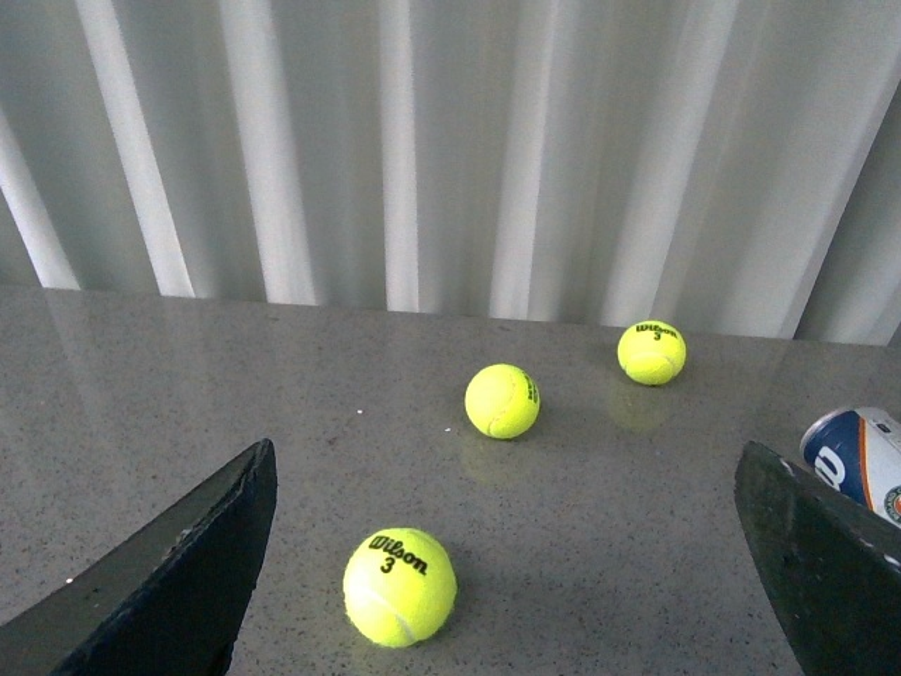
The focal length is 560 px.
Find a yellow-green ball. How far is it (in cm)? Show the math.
Pixel: (399, 576)
Edge pixels: (344, 587), (456, 587)
Apparent span = 456 - 344 = 112 px
Physical span ≈ 6.6 cm
Distance from the camera = focal length × physical span / apparent span = 560 × 6.6 / 112 = 33.0 cm
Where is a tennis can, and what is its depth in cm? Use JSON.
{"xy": [852, 447], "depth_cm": 41.5}
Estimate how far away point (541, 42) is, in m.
0.543
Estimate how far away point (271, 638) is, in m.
0.342
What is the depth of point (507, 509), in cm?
44.2
